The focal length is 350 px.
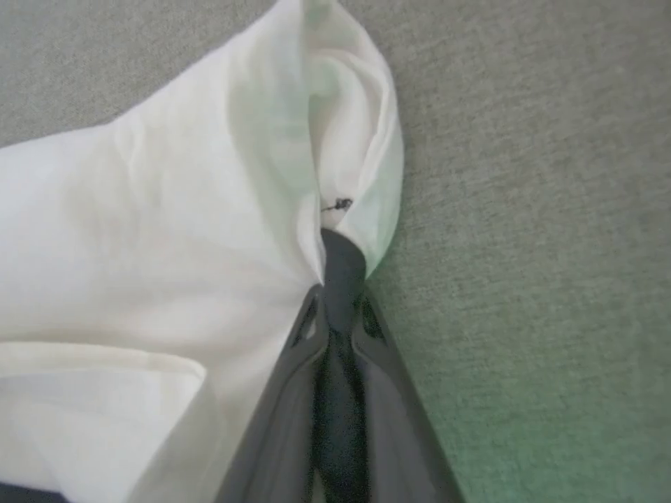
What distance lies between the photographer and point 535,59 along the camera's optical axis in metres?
0.082

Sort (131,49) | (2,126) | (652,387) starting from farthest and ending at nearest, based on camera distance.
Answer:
1. (2,126)
2. (131,49)
3. (652,387)

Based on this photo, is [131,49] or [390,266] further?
[131,49]

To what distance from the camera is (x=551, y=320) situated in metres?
0.080

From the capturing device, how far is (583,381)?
7.7 centimetres

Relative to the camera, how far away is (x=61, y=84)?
0.441ft

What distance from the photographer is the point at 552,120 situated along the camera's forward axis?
8.1 centimetres

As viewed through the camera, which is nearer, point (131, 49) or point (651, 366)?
point (651, 366)

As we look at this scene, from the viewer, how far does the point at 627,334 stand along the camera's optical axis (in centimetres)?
7.4

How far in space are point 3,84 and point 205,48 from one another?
0.380 ft

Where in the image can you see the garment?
(105,244)

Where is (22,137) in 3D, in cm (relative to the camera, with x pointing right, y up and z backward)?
(-13.0, 4.8, -13.9)

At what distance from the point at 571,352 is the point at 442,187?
0.164ft

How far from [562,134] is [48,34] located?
0.202 m

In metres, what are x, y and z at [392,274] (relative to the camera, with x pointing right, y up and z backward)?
(0.016, -0.006, -0.094)

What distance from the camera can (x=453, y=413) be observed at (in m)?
0.086

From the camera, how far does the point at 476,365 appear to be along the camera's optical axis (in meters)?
0.085

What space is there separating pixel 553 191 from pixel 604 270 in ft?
0.070
